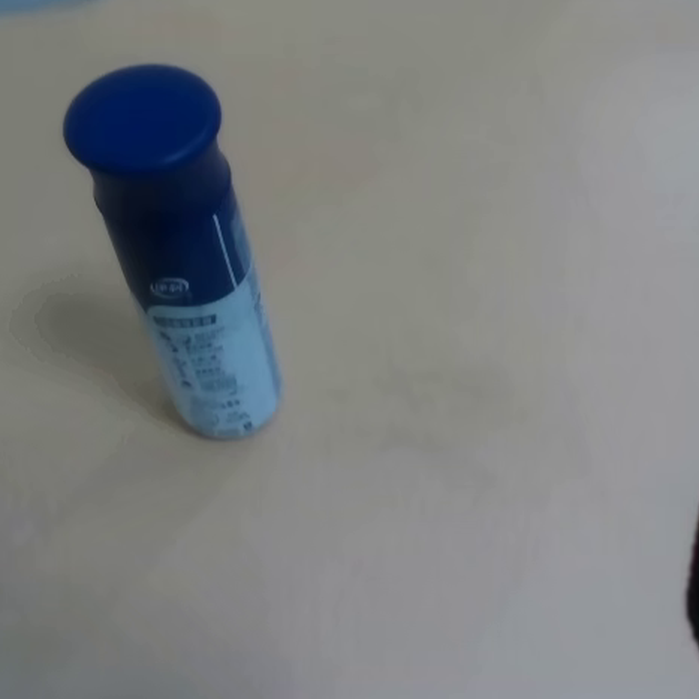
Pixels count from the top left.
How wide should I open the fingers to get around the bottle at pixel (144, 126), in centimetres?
It's about 4.4 centimetres across.
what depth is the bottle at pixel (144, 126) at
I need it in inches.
It's 11.0 inches away.
